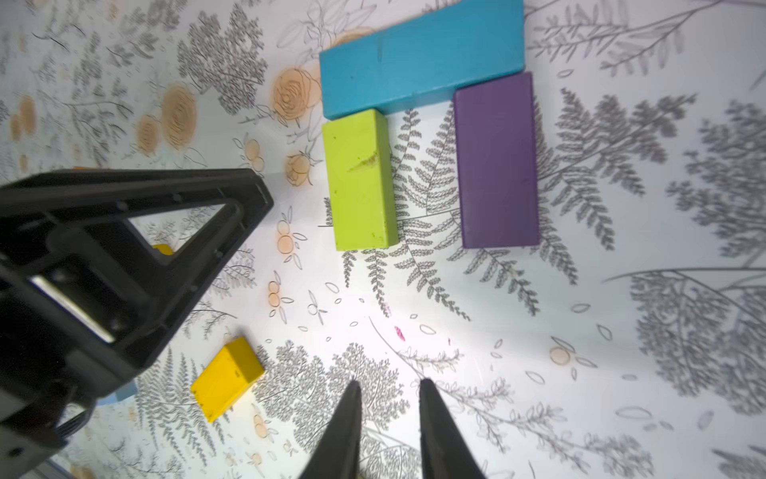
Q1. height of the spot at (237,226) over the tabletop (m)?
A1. Its height is 0.038 meters.

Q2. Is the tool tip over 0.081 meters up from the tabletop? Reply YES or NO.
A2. NO

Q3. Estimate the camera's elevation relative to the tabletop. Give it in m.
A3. The camera is at 0.126 meters.

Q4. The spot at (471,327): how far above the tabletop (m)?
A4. It's 0.000 meters up.

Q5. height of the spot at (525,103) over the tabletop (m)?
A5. Its height is 0.015 meters.

